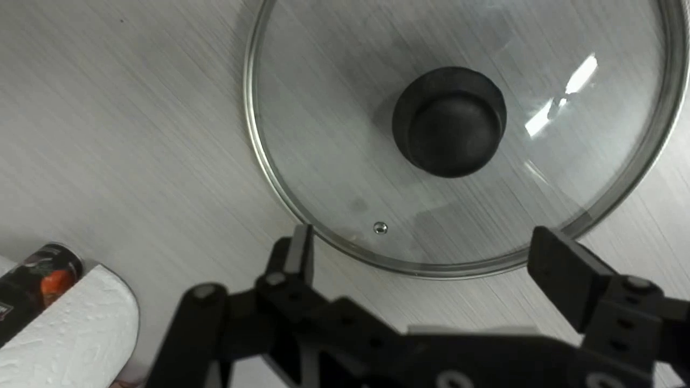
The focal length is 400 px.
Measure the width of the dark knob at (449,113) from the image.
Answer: about 5.6 centimetres
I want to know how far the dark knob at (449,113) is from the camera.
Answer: about 19.0 centimetres
